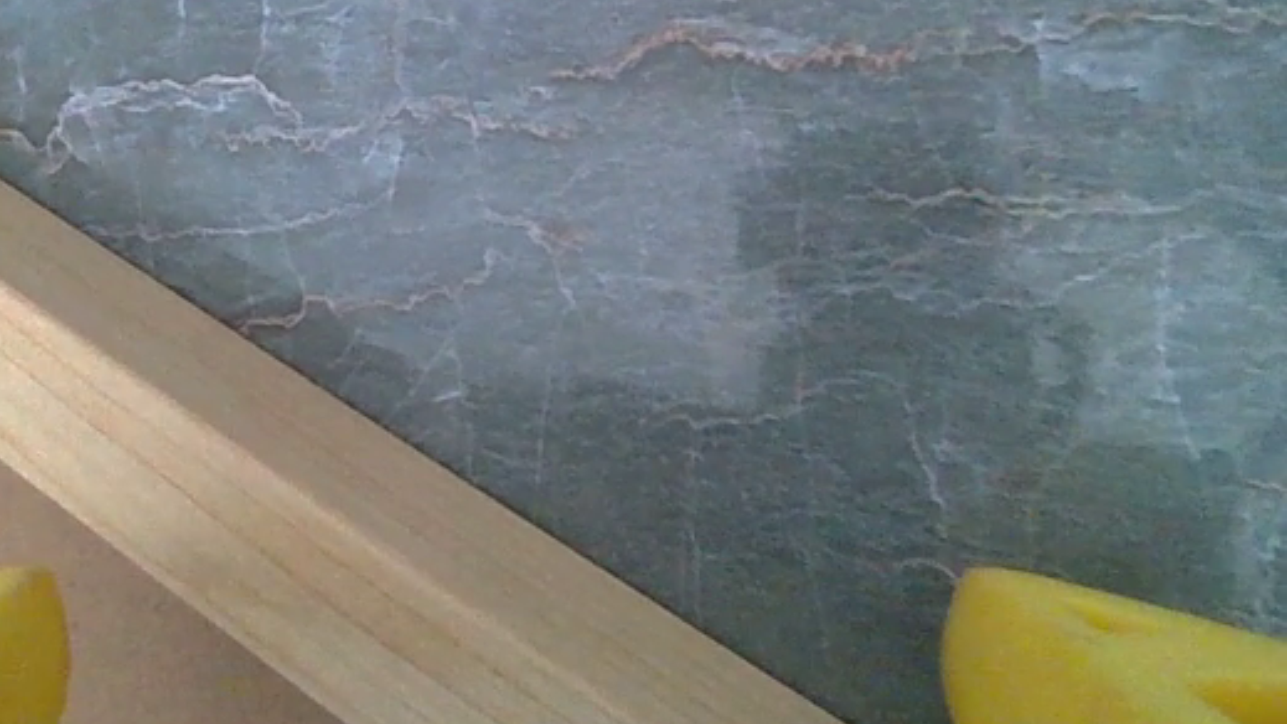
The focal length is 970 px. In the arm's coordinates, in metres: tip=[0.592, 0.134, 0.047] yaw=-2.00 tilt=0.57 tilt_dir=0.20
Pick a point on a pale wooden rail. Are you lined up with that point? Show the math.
Pale wooden rail: at (556, 705)
Spot straight below the gripper: (507, 616)
Error right in the image ≈ 0.006 m
Error up in the image ≈ -0.006 m
Image right, in the arm's axes = (cos(yaw), sin(yaw)) = (cos(-2.00), sin(-2.00)) = (-0.416, -0.909)
Image up, in the arm's axes = (-sin(yaw), cos(yaw)) = (0.909, -0.416)
Move = error right × image right + error up × image up = 0.006 × (-0.416, -0.909) + (-0.006) × (0.909, -0.416) = (-0.008, -0.003) m
Goal = tip + move = (0.592, 0.134) + (-0.008, -0.003) = (0.584, 0.131) m
Distance to move = √((-0.008)² + (-0.003)²) = 0.009 m
Lined up (within 0.02 m)? 0.009 < 0.02, so yes
